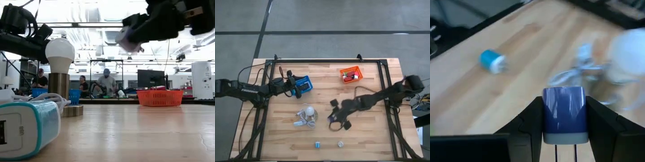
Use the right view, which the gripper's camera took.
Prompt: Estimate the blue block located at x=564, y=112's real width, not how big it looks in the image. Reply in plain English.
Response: The blue block located at x=564, y=112: about 0.025m.

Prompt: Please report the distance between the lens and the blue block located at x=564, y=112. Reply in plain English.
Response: It's roughly 0.088m from the lens.

